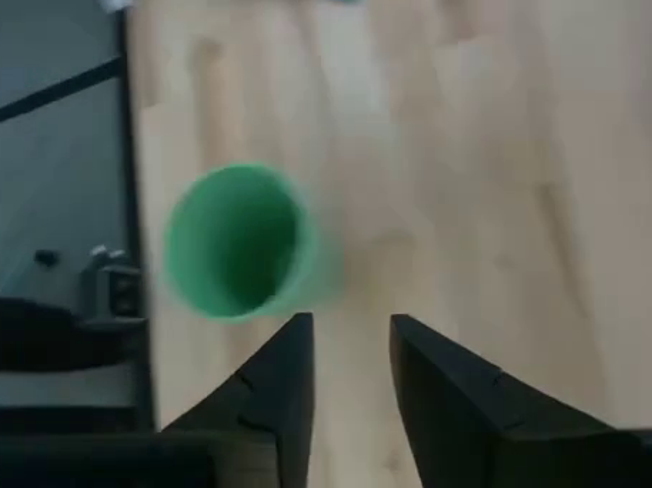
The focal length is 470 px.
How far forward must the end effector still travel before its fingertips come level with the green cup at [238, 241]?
roughly 20.2 cm
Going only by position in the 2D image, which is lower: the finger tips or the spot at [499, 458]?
the spot at [499, 458]
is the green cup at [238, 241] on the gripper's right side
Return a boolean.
false
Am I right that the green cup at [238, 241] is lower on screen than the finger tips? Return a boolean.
false
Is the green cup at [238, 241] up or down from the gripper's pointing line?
down
